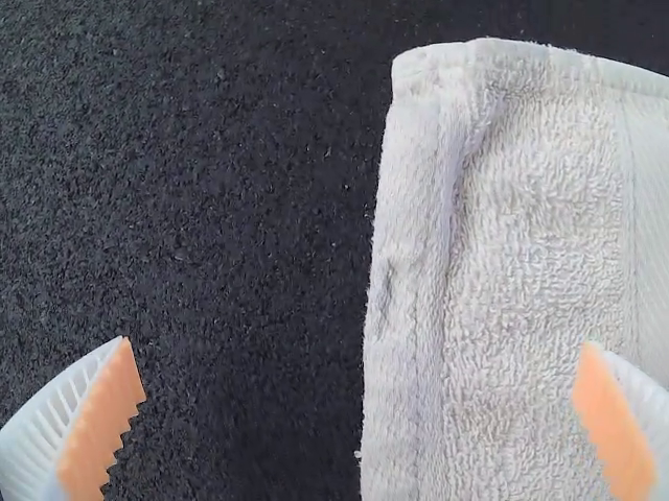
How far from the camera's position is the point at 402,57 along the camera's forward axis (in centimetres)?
13.6

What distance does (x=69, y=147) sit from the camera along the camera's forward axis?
0.450 ft

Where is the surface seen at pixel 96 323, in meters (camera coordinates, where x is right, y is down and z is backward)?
(-0.066, 0.015, -0.129)

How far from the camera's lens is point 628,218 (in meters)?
0.13

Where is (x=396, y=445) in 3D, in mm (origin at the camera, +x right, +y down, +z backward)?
(8, 41, -121)

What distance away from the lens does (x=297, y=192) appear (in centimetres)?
13.3

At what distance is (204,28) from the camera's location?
14.2 cm

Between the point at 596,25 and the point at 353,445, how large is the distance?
0.13 meters

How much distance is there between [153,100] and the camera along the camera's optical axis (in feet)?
0.46

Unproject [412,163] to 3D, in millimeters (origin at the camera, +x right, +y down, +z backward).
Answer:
(12, -22, -129)

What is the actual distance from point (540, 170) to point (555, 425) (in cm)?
6.0

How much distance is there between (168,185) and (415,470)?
3.52 inches

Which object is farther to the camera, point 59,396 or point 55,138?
point 55,138

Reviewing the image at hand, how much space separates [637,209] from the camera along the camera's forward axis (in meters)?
0.13

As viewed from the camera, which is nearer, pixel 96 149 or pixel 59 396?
pixel 59 396

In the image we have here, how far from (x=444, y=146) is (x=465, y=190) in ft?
0.04

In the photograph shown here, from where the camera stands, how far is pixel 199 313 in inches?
5.09

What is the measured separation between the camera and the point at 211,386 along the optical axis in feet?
0.41

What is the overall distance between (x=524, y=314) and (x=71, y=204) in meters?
0.12
